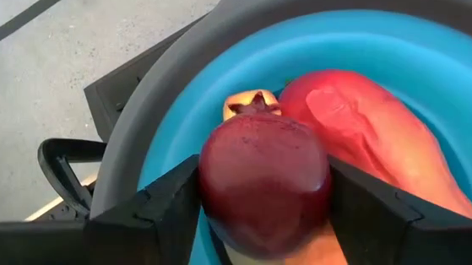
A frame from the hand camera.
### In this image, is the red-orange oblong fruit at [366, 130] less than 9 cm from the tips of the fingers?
yes

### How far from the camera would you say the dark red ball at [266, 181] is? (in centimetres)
Looks like 8.2 cm.

